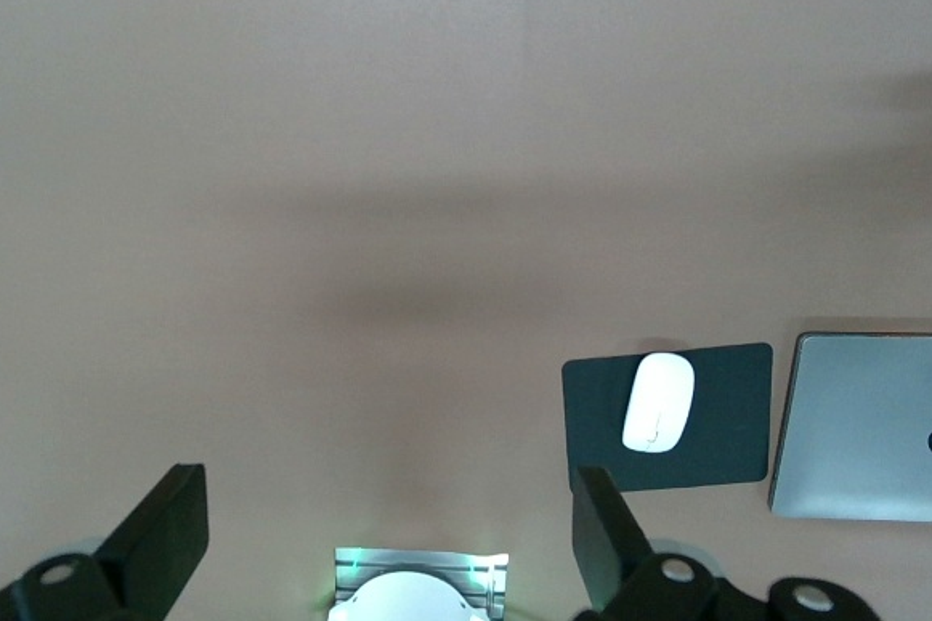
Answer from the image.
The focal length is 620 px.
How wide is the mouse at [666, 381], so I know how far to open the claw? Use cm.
5.8 centimeters

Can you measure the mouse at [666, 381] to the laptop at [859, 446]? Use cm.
21.7 centimeters

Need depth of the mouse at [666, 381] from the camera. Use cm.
60.3 centimeters

